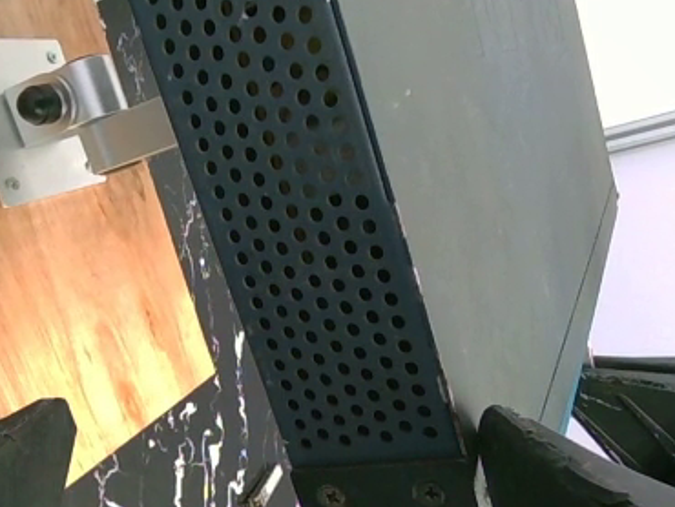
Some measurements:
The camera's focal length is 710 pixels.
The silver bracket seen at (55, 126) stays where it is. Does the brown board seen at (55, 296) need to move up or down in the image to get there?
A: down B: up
B
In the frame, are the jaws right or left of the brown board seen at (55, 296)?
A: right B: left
A
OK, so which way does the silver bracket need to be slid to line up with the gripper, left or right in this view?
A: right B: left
A
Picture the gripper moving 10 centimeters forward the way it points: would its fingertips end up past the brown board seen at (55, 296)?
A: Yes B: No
B
